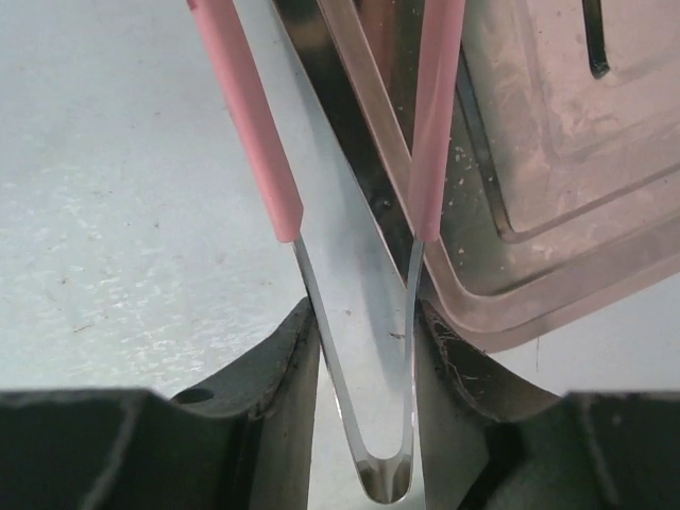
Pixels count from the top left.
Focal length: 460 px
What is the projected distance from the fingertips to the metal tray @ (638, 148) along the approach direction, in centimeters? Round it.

6 cm

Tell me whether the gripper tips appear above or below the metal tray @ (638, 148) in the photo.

below

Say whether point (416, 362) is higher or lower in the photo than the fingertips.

lower

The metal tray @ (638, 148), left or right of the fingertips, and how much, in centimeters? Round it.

right: 10 cm

